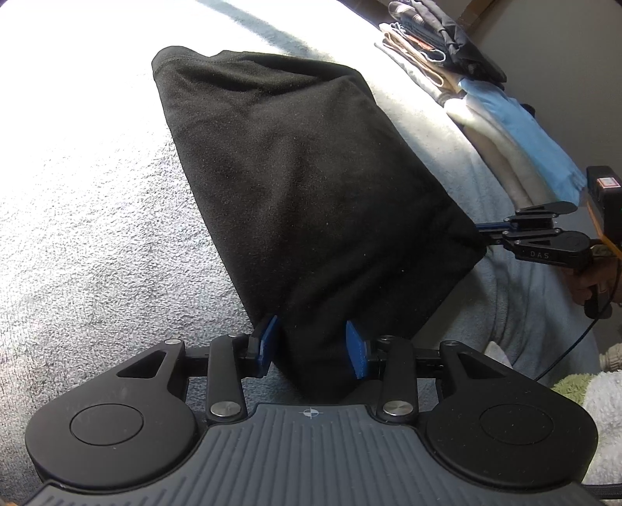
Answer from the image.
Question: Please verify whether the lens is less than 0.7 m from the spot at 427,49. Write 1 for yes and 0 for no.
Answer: 1

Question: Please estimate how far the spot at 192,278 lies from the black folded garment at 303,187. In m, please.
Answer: about 0.092 m

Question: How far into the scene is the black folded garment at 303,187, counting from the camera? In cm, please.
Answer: about 19.3 cm

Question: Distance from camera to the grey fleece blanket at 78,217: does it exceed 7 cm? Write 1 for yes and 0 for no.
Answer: 1

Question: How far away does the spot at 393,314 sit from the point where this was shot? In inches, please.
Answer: about 7.5 in

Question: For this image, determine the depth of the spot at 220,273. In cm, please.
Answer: about 17.2 cm

